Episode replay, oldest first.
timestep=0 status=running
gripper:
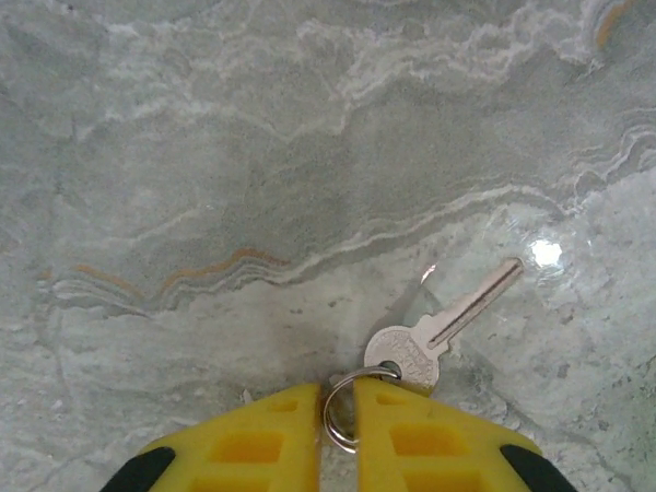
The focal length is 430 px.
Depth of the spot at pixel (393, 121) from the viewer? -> 88 millimetres.
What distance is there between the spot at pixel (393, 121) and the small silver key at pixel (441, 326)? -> 46 millimetres.
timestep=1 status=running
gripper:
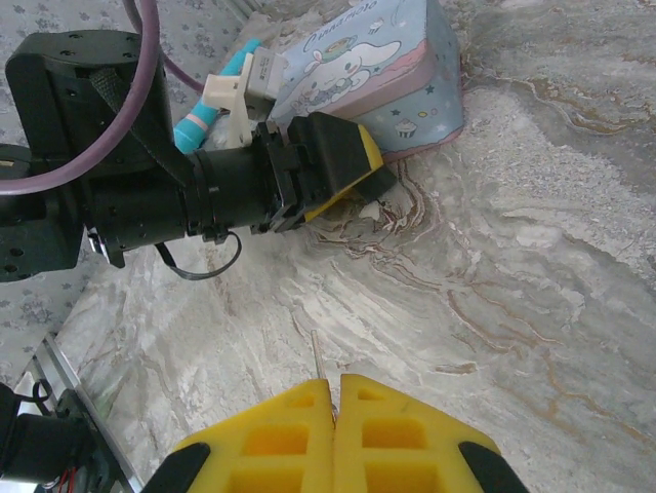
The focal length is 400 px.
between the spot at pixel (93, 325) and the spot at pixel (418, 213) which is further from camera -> The spot at pixel (93, 325).
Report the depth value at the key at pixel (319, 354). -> 297 millimetres.
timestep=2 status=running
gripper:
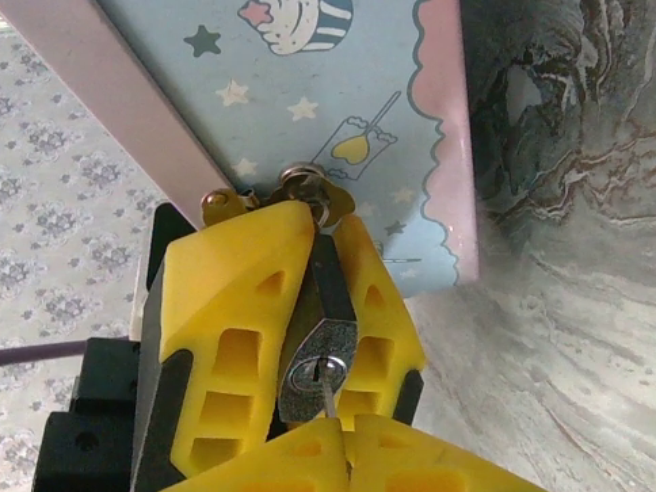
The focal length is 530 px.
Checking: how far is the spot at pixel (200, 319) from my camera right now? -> 104 millimetres.
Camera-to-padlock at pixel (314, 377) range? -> 109 millimetres.
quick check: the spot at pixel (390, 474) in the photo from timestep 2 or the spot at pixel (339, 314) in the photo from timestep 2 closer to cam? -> The spot at pixel (390, 474) in the photo from timestep 2.
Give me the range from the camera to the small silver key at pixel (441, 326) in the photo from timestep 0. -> 95 millimetres.
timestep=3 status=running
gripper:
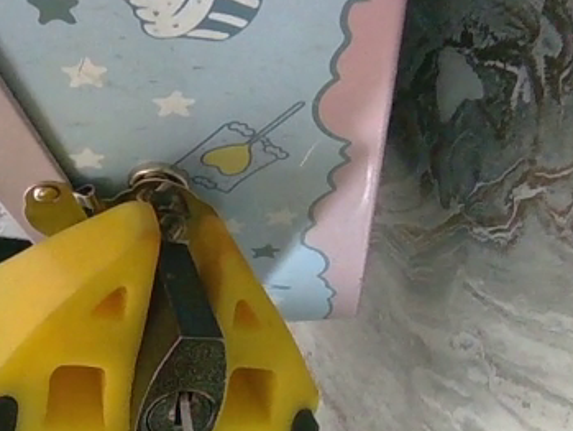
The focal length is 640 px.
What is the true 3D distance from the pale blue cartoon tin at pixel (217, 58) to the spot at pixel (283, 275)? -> 61 millimetres.
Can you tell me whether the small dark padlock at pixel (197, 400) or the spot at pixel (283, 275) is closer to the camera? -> The small dark padlock at pixel (197, 400).
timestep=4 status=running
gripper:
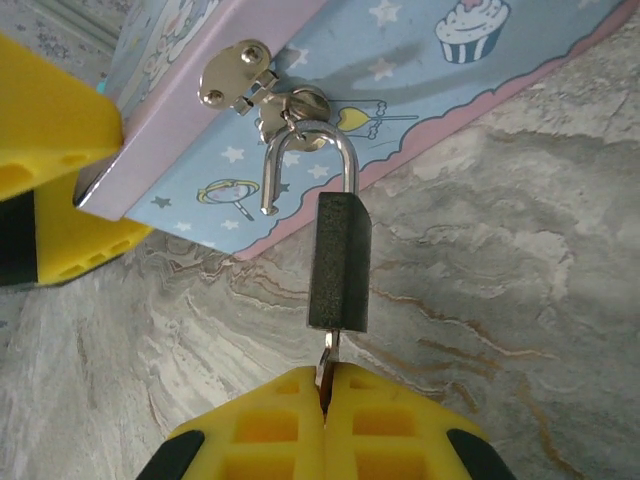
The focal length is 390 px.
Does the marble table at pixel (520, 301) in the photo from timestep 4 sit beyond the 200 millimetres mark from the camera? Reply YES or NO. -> NO.
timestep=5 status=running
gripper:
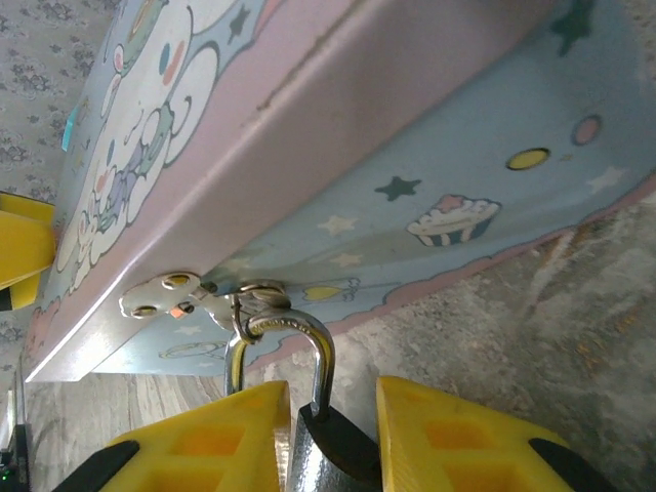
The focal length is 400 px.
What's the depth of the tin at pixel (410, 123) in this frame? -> 51 millimetres.
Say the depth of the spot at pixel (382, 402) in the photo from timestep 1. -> 77 millimetres.
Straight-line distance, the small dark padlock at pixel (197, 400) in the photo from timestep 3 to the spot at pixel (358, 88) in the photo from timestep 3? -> 56 millimetres.
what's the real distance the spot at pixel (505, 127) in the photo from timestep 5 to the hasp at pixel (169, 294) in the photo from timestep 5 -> 67 millimetres.
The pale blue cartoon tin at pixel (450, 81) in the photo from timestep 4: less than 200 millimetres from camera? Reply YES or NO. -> YES.
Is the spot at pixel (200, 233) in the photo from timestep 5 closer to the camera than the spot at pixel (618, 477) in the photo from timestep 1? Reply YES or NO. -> YES.
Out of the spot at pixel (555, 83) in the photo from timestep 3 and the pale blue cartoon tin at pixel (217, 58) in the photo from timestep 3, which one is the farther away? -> The spot at pixel (555, 83) in the photo from timestep 3.
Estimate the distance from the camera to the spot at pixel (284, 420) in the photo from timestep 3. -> 112 millimetres.
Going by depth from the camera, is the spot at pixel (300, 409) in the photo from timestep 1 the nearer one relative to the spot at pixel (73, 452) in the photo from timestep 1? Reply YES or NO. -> YES.
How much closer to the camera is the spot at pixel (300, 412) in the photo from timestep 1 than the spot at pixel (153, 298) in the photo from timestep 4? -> 173 millimetres.
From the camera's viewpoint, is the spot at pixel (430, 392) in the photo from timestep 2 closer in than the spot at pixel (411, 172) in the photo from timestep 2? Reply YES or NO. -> NO.
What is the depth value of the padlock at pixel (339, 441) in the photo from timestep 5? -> 91 millimetres.
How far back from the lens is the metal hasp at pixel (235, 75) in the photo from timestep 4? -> 93 millimetres.
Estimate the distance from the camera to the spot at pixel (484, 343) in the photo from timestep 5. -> 95 millimetres.
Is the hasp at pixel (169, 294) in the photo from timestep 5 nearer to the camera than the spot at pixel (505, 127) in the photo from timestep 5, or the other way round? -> The spot at pixel (505, 127) in the photo from timestep 5.
